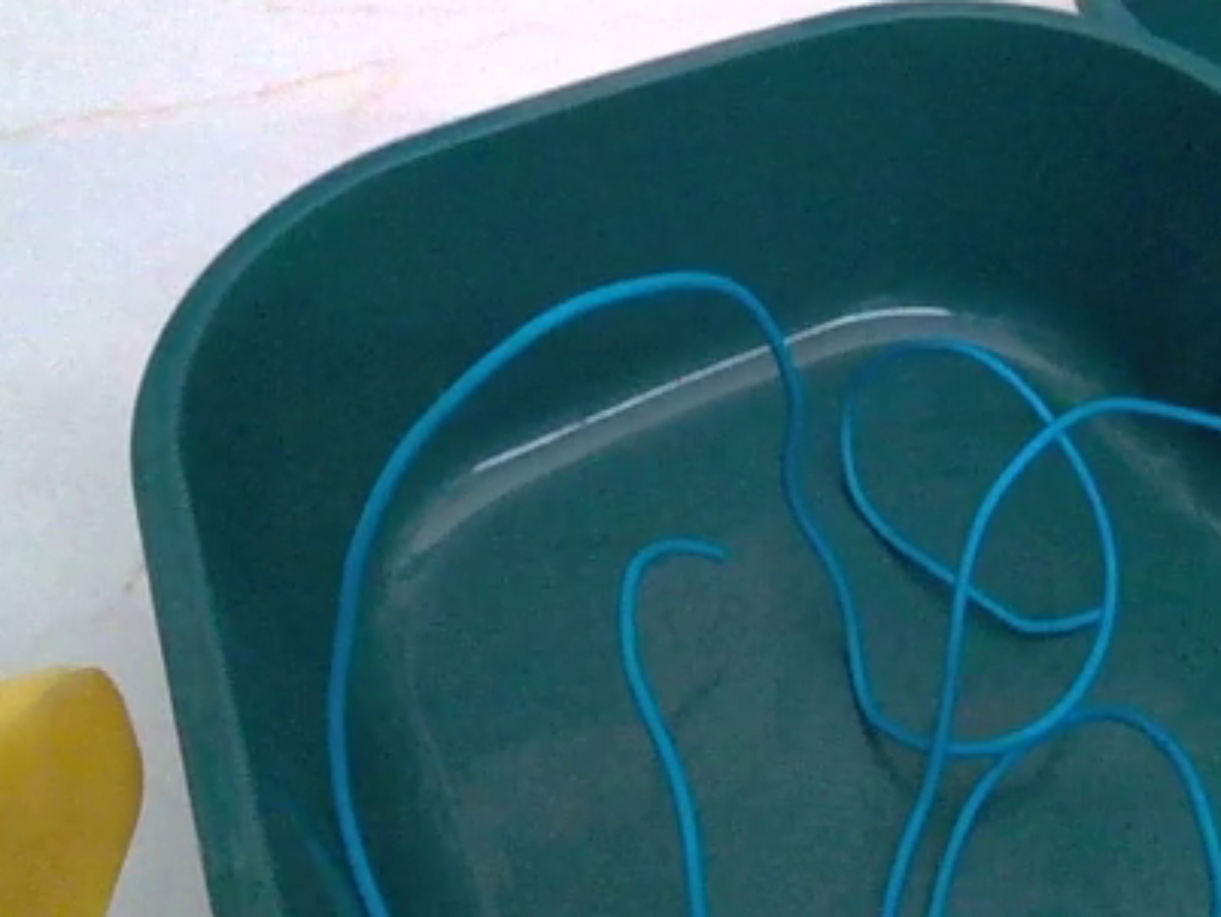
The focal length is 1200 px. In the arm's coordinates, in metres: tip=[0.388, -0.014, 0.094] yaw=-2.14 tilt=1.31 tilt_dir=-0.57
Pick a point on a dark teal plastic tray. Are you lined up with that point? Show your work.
Dark teal plastic tray: at (1006, 177)
Going straight down, the gripper lands: below the image
Error right in the image ≈ 0.048 m
Error up in the image ≈ 0.115 m
Image right, in the arm's axes = (cos(yaw), sin(yaw)) = (cos(-2.14), sin(-2.14)) = (-0.539, -0.842)
Image up, in the arm's axes = (-sin(yaw), cos(yaw)) = (0.842, -0.539)
Move = error right × image right + error up × image up = 0.048 × (-0.539, -0.842) + 0.115 × (0.842, -0.539) = (0.071, -0.102) m
New position = tip + move = (0.388, -0.014) + (0.071, -0.102) = (0.459, -0.116) m
Distance to move = √(0.071² + (-0.102)²) = 0.124 m
Lined up (within 0.02 m)? 0.124 ≥ 0.02, so no
